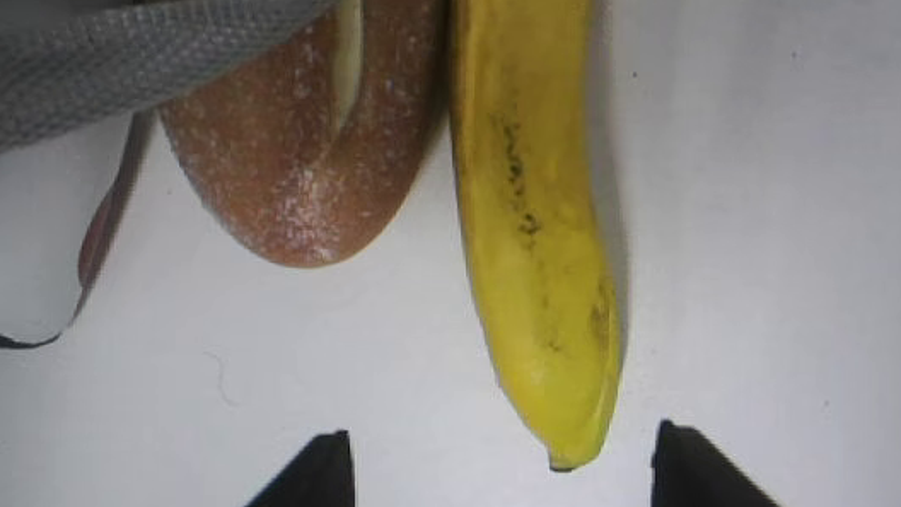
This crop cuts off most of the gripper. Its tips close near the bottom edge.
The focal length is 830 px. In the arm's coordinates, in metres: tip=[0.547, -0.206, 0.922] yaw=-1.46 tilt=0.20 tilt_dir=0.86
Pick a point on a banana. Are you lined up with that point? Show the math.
Banana: pixel (538, 192)
Where the gripper would land: (543, 316)
Offset right in the image ~ -0.002 m
Offset up in the image ~ 0.031 m
Image right, in the arm's axes = (cos(yaw), sin(yaw)) = (cos(-1.46), sin(-1.46)) = (0.111, -0.994)
Image up, in the arm's axes = (-sin(yaw), cos(yaw)) = (0.994, 0.111)
Move = offset right * image right + offset up * image up = -0.002 * (0.111, -0.994) + 0.031 * (0.994, 0.111) = (0.031, 0.005) m
Goal = tip + move = (0.547, -0.206) + (0.031, 0.005) = (0.578, -0.201) m
Length of the move = sqrt(0.031**2 + 0.005**2) = 0.031 m
Lined up (within 0.02 m)? 0.031 >= 0.02, so no
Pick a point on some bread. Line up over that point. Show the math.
Bread: pixel (301, 125)
Where the gripper would land: (543, 316)
Offset right in the image ~ -0.053 m
Offset up in the image ~ 0.047 m
Image right, in the arm's axes = (cos(yaw), sin(yaw)) = (cos(-1.46), sin(-1.46)) = (0.111, -0.994)
Image up, in the arm's axes = (-sin(yaw), cos(yaw)) = (0.994, 0.111)
Move = offset right * image right + offset up * image up = -0.053 * (0.111, -0.994) + 0.047 * (0.994, 0.111) = (0.041, 0.058) m
Goal = tip + move = (0.547, -0.206) + (0.041, 0.058) = (0.588, -0.148) m
Length of the move = sqrt(0.041**2 + 0.058**2) = 0.071 m
Lined up before moving (within 0.02 m)? 0.071 >= 0.02, so no
